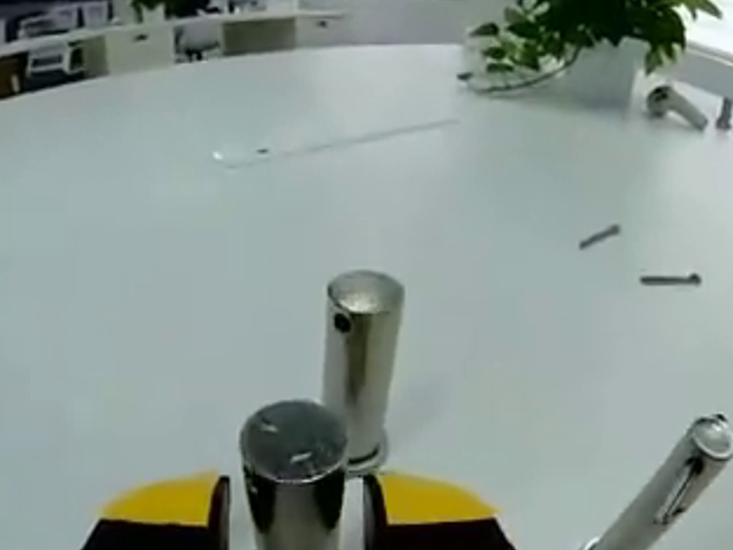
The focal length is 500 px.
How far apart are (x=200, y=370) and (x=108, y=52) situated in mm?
2745

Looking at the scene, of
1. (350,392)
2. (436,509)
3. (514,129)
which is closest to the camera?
(436,509)

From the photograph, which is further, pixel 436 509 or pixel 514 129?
pixel 514 129

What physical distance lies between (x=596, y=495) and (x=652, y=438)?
0.137 feet

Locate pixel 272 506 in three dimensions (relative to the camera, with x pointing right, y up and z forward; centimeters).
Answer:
(-1.6, -4.4, 8.5)

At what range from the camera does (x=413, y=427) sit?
17.0cm

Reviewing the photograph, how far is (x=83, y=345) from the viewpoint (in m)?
0.186

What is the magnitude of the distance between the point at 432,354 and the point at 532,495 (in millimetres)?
76

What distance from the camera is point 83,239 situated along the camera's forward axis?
261 millimetres

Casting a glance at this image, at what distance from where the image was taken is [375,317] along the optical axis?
0.394 feet

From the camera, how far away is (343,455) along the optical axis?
88 millimetres

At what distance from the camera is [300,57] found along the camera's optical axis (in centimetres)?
92.4

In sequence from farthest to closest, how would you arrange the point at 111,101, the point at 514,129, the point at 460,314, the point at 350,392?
the point at 111,101 → the point at 514,129 → the point at 460,314 → the point at 350,392

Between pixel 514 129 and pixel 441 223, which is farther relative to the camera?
pixel 514 129

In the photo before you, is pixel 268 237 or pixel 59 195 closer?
pixel 268 237

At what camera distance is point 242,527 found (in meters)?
0.130

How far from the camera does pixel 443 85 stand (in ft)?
2.392

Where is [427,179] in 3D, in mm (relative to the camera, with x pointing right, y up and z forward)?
(48, 73, 374)

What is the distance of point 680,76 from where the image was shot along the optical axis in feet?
6.001

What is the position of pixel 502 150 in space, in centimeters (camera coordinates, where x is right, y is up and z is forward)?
(13.3, 11.7, 45.2)

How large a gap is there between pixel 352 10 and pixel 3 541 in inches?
155.10

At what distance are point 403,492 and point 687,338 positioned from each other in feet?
0.680

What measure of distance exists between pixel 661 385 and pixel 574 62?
692 millimetres
